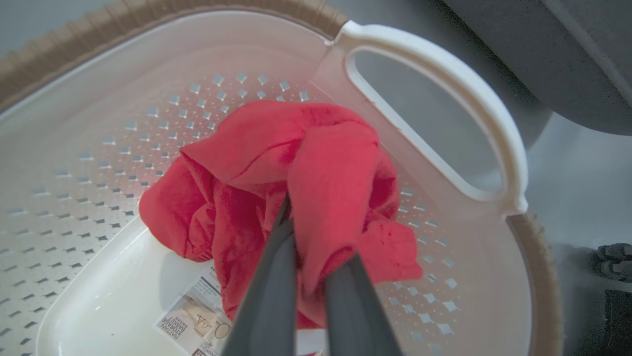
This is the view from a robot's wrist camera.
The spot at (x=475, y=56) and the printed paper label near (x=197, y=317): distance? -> 0.443 meters
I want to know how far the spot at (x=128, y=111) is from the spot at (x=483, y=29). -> 0.346 meters
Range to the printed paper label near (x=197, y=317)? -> 0.195 meters
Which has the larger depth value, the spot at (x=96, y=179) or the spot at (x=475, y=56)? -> the spot at (x=475, y=56)
